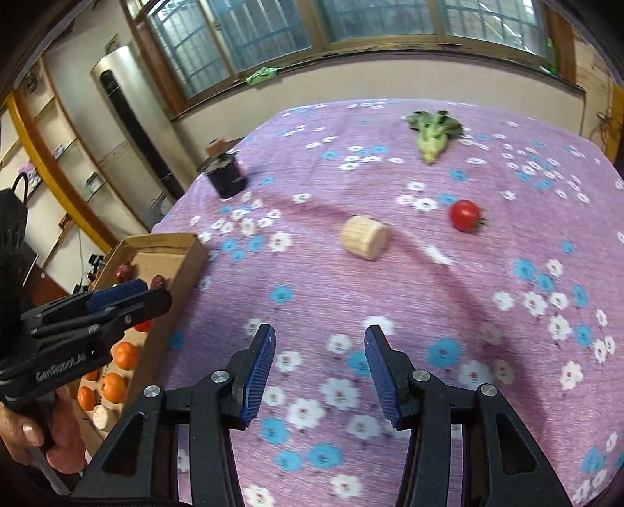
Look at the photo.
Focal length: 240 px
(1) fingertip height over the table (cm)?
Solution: Around 4.6 centimetres.
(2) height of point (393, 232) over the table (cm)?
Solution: Around 1.6 centimetres.
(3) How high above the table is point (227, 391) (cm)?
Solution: Around 9.6 centimetres.
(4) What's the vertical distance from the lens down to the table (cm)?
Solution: Around 16.8 centimetres.
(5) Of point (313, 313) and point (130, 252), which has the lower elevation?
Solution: Point (313, 313).
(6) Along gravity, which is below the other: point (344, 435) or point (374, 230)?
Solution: Point (344, 435).
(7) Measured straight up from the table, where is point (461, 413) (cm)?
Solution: Around 7.9 centimetres.
